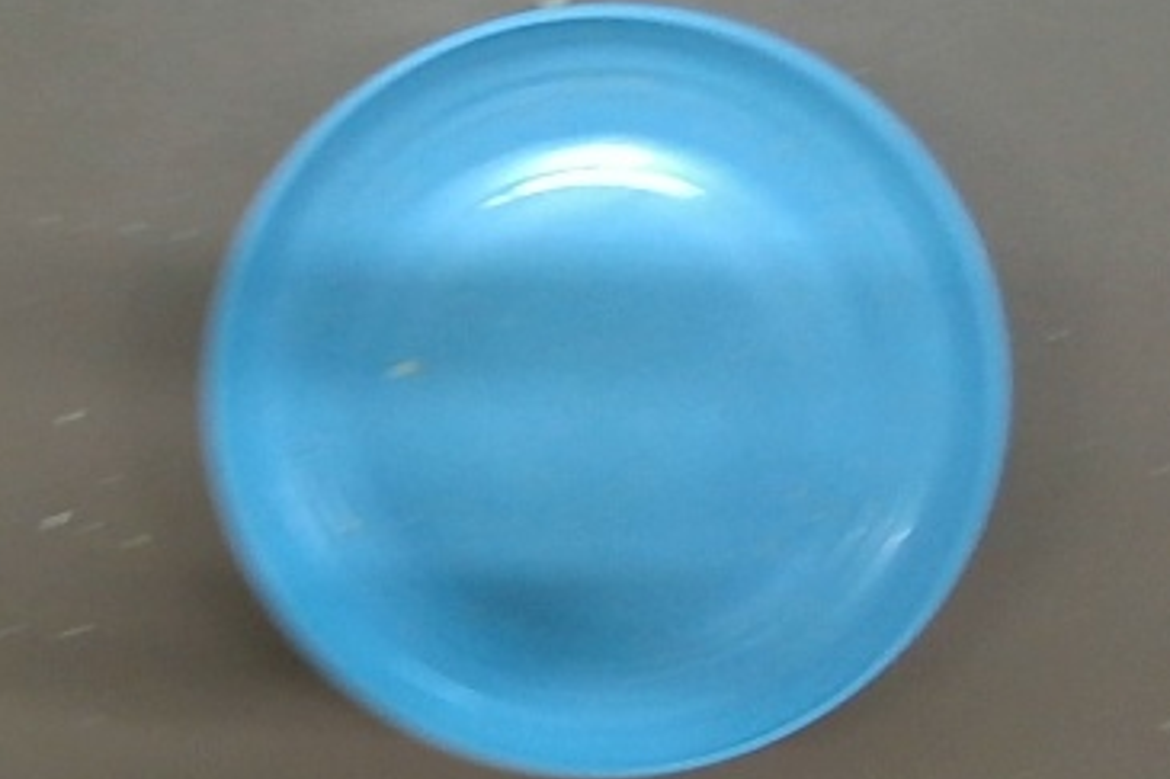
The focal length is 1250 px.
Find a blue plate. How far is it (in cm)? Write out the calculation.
Pixel: (604, 395)
Endpoints: (203, 392), (1008, 392)
Apparent size = 1008 - 203 = 805 px
Actual size ≈ 20.0 cm
Depth = focal length × actual size / apparent size = 1250 × 20.0 / 805 = 31.1 cm
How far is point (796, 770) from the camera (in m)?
0.361
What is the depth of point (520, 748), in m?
0.335
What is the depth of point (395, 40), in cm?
31.5
